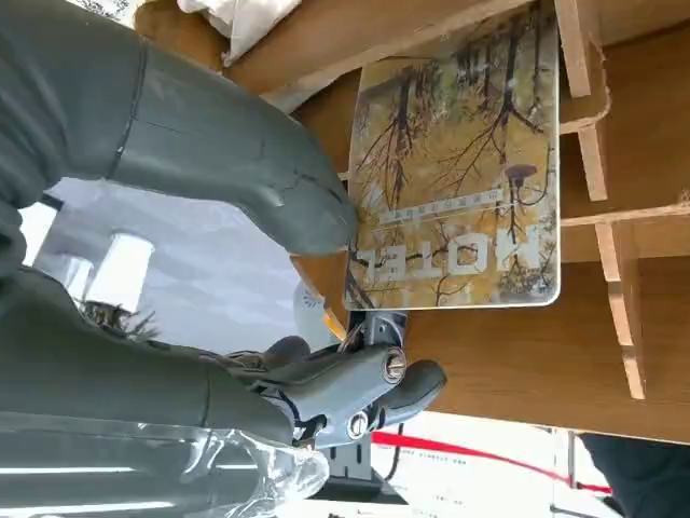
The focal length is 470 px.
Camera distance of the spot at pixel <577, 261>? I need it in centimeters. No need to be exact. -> The camera is 18 cm from the spot at pixel <577, 261>.
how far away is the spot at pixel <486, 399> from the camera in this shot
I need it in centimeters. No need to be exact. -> Maybe 18 cm.
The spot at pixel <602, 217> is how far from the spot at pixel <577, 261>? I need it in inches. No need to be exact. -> 3 in
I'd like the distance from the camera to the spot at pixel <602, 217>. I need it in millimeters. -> Roughly 112 mm.
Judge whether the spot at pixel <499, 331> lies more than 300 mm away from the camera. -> No.
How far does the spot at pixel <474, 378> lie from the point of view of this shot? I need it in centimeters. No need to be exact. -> I'd say 19 cm.
